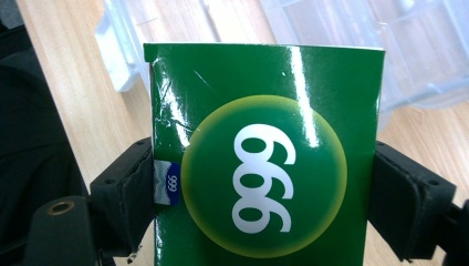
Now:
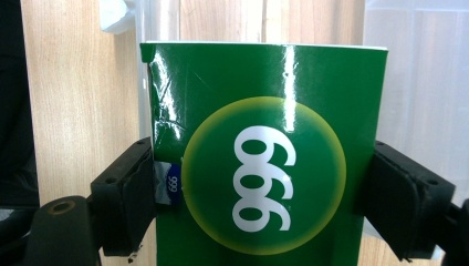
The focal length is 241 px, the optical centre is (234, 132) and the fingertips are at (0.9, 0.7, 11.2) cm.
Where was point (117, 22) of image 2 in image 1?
[127, 80]
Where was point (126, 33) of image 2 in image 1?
[133, 88]
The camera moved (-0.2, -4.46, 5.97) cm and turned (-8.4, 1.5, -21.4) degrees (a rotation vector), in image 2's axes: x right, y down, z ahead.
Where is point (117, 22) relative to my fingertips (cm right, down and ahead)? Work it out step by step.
In image 1: (127, 80)
Lens distortion: small
With the camera's turn undone = (127, 80) rotated by (8.4, -1.5, 21.4) degrees = (148, 2)
Disparity in x = 148 − 117 = 31 px
Pixels from centre = 148 − 234 = -86 px
Depth = (focal length × move right − pixels from centre × move ahead) ÷ disparity = (241 × (-0.2) − (-86) × 5.97) ÷ 31 = (-48.2 − (-513.42)) ÷ 31 = 465.22 ÷ 31 = 15.0 cm
Right of the camera = (x − centre x) × depth ÷ focal length = (117 − 234) × 15.0 ÷ 241 = -7.3 cm
Down from the camera = (y − centre y) × depth ÷ focal length = (22 − 132) × 15.0 ÷ 241 = -6.8 cm
Offset = (right, down, depth) − fingertips = (-7.3, -6.8, 15.0) − (0.9, 0.7, 11.2) = (-8.2, -7.5, 3.8) cm
If I closed now, would that point be between the fingertips? no
